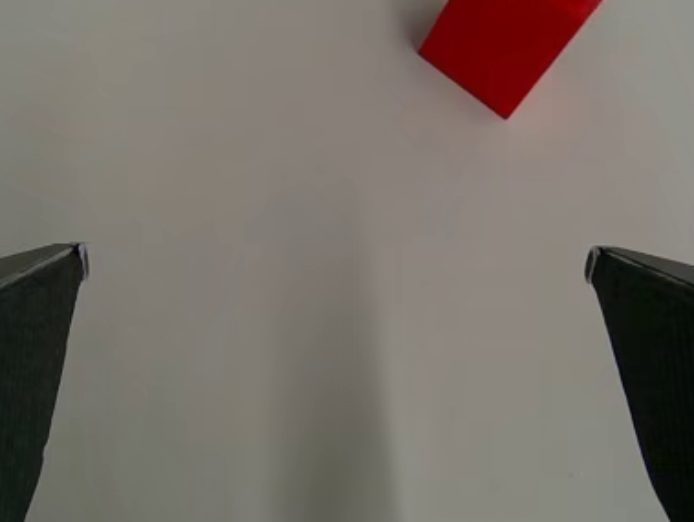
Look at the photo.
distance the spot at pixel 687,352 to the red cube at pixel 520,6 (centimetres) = 12.3
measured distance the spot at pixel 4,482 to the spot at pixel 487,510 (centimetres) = 9.9
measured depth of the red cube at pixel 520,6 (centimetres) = 17.9
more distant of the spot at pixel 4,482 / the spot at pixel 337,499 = spot at pixel 337,499
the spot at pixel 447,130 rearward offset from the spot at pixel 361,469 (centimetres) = 4.7
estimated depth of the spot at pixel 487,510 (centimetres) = 14.5
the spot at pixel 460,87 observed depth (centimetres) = 20.1
